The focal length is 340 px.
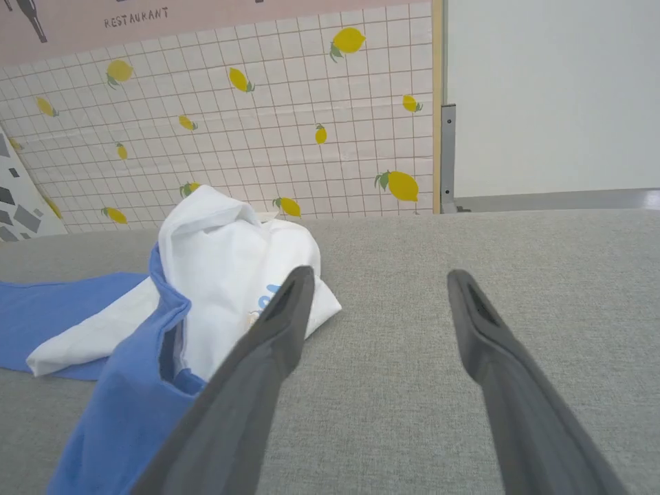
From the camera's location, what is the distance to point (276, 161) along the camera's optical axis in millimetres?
957

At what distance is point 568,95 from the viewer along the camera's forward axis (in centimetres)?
86.3

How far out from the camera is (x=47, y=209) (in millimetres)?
1226

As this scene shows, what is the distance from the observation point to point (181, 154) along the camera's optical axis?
1.007 meters

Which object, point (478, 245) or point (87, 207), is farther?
point (87, 207)

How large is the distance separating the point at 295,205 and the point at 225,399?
3.180 ft

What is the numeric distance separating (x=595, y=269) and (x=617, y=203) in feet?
3.261

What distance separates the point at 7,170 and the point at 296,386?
142.0cm

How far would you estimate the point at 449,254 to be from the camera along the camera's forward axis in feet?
1.087

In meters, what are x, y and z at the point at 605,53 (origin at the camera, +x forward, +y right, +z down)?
(0.791, 0.717, -0.511)

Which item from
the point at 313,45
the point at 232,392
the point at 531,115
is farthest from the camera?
the point at 531,115

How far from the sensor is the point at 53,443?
8.95 inches

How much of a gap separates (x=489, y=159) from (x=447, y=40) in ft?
1.186

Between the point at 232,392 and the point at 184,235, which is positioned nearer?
the point at 232,392

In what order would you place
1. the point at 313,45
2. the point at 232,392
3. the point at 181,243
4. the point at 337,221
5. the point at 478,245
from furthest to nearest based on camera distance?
the point at 313,45, the point at 337,221, the point at 478,245, the point at 181,243, the point at 232,392

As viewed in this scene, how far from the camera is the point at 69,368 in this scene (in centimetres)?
27.6

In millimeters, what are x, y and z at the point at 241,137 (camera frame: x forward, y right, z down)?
(941, -234, -296)

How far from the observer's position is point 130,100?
951 millimetres

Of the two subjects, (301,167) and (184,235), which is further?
(301,167)

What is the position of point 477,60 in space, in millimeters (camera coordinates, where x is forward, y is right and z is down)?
(873, 398, -509)

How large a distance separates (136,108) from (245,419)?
1105 millimetres

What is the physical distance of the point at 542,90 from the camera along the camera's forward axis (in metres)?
0.872

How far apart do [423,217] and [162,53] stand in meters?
0.819
